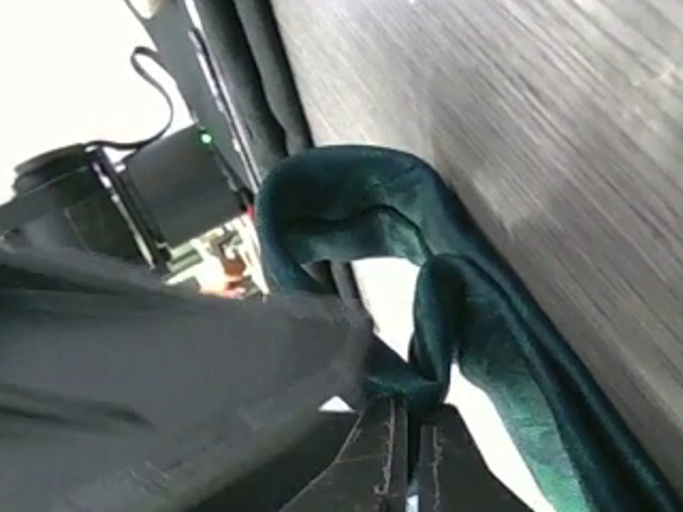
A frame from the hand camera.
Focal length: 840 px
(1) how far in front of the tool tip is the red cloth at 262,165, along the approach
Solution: not in view
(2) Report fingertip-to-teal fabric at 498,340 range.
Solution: 2.1 centimetres
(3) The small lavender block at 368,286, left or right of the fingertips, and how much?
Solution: not found
